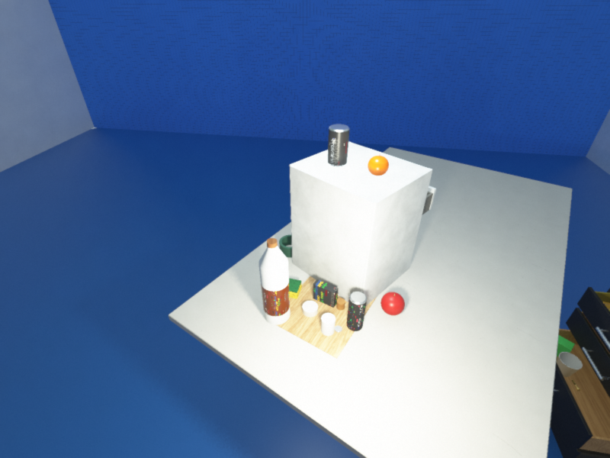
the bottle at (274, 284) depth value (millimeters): 997
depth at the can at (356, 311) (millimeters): 1020
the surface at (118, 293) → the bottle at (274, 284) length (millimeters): 1495
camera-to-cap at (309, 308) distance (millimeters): 1127
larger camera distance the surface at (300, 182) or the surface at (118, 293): surface at (118, 293)
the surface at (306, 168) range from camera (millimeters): 1092
